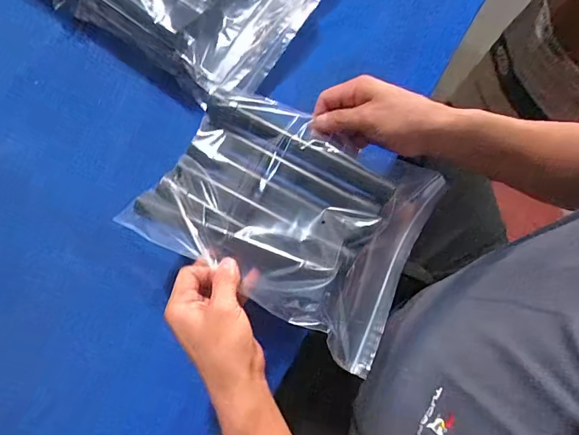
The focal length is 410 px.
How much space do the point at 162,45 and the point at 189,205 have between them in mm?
235

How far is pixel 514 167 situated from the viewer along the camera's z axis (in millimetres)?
437

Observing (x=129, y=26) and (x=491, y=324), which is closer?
(x=491, y=324)

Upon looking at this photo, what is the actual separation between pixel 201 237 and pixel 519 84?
1012 millimetres

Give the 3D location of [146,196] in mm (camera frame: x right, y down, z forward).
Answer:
(-152, -22, 436)

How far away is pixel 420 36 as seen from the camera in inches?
33.94

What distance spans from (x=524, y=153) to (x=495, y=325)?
0.22 meters

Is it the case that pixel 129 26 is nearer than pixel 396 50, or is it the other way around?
pixel 129 26

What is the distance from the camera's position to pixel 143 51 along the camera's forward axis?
1.883 feet

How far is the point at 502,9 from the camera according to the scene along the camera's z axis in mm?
1098

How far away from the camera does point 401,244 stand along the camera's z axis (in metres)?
0.43

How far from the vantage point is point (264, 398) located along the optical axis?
351mm

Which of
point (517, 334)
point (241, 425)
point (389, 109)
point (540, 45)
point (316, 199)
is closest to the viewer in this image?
point (517, 334)

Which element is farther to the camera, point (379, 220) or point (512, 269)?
point (379, 220)

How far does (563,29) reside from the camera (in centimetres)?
95.5

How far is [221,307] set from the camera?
351 millimetres

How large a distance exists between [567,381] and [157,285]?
43.6 cm

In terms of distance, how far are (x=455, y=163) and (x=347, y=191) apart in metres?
0.12

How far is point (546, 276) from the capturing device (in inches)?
11.18

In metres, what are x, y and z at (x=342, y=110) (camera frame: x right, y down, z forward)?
(0.055, -0.110, 0.419)

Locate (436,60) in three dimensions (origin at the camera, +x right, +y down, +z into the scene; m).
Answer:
(0.331, -0.353, 0.918)

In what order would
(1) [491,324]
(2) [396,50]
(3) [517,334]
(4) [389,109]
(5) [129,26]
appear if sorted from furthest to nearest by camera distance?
(2) [396,50], (5) [129,26], (4) [389,109], (1) [491,324], (3) [517,334]

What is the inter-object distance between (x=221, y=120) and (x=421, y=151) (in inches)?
8.72
